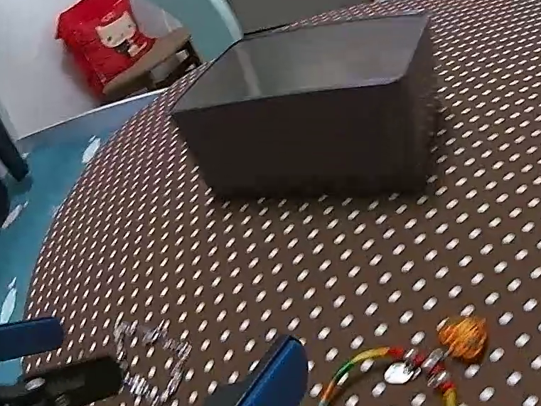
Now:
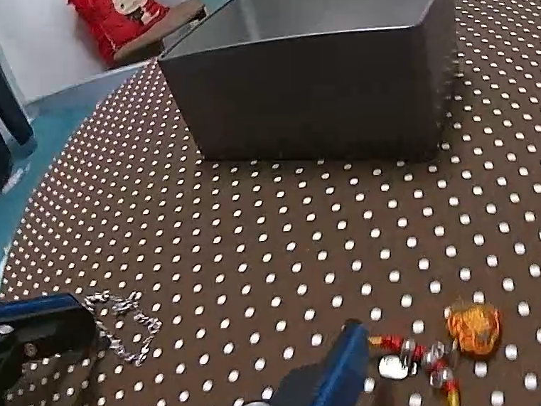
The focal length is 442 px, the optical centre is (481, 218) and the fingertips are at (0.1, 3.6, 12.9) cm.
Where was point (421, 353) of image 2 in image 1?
[421, 360]
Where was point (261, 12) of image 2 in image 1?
[259, 66]
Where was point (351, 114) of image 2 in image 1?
[347, 158]
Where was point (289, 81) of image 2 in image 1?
[289, 132]
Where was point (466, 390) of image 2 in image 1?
[461, 388]
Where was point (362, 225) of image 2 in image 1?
[363, 253]
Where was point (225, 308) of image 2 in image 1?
[249, 332]
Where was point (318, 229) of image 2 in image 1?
[326, 258]
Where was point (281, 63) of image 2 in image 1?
[280, 116]
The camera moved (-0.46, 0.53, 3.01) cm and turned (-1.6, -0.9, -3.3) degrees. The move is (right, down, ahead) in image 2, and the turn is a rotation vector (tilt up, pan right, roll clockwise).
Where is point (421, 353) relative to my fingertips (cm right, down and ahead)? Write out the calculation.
Same point in image 1: (421, 360)
Lens distortion: small
With the camera's turn undone = (421, 360) rotated by (1.6, 0.9, 3.3) degrees = (421, 343)
Shift in y = 343 - 353 = -10 px
Pixels from centre = 343 - 218 = 125 px
Depth = (focal length * move down - pixels from centre * move ahead) / shift = (442 * 0.53 - 125 * 3.01) / (-10) = (234.26 - 376.25) / (-10) = -141.99 / (-10) = 14.2 cm
Right of the camera: about -2.0 cm
Down from the camera: about 4.5 cm
Offset = (right, down, depth) - fingertips = (-2.0, 4.5, 14.2) - (0.1, 3.6, 12.9) = (-2.1, 0.9, 1.3) cm
Between the fingers? maybe
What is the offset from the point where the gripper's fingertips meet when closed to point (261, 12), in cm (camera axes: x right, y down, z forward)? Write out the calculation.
Same point in image 1: (259, 66)
Lens distortion: too large to triangulate
Depth by eye: about 23.0 cm
Right of the camera: about -13.8 cm
Down from the camera: about -12.9 cm
Offset = (right, down, depth) - fingertips = (-13.8, -12.9, 23.0) - (0.1, 3.6, 12.9) = (-13.9, -16.5, 10.1) cm
Between the fingers? no
